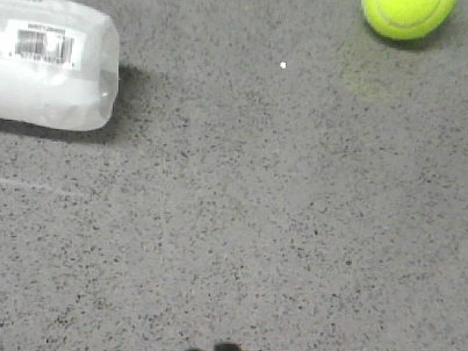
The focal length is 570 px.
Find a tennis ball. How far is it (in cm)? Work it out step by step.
Pixel: (405, 2)
Edge pixels: (362, 4), (454, 4)
Apparent size = 454 - 362 = 92 px
True size ≈ 6.4 cm
Distance from the camera = focal length × true size / apparent size = 570 × 6.4 / 92 = 39.7 cm
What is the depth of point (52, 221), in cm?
34.1
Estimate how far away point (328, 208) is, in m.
0.361
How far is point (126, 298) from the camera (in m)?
0.318
